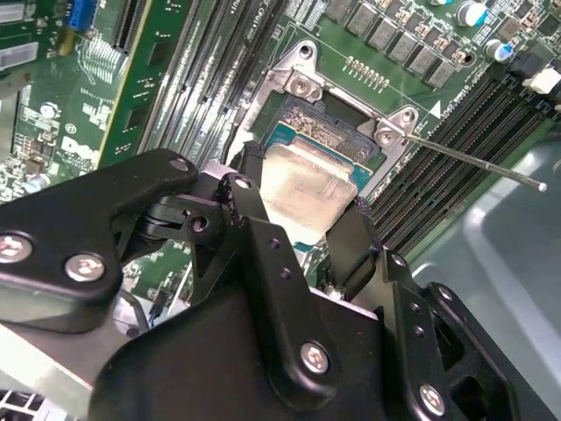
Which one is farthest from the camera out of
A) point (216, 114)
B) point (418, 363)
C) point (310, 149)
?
point (216, 114)

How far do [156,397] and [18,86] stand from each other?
0.136 meters

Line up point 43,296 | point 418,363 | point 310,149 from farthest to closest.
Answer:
point 310,149
point 418,363
point 43,296

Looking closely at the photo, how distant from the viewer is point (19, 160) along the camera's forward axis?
0.182m

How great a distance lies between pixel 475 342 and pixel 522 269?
78 mm

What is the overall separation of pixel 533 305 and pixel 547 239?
0.030m

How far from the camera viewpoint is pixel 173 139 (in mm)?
170

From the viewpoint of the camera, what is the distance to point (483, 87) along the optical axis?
15.0 cm

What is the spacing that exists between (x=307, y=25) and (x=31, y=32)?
100mm

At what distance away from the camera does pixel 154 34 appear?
0.407 feet

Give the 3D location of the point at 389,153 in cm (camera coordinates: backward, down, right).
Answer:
(-17.1, -2.7, 5.4)

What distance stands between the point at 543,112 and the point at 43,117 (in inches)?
8.99

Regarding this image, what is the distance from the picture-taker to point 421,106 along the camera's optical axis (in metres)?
0.159

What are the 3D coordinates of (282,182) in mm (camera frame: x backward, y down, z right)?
(-143, -11, 2)

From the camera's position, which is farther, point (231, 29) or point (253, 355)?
point (231, 29)

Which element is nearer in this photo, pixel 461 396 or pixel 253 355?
pixel 253 355

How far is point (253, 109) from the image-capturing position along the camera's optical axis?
0.529 feet

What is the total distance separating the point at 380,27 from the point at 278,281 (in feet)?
0.367

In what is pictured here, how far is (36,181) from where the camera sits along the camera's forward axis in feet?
0.597

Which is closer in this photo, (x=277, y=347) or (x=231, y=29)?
(x=277, y=347)

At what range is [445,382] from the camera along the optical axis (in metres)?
0.073

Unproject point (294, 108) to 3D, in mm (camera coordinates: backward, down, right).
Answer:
(-158, -46, 7)

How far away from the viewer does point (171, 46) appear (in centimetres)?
14.0
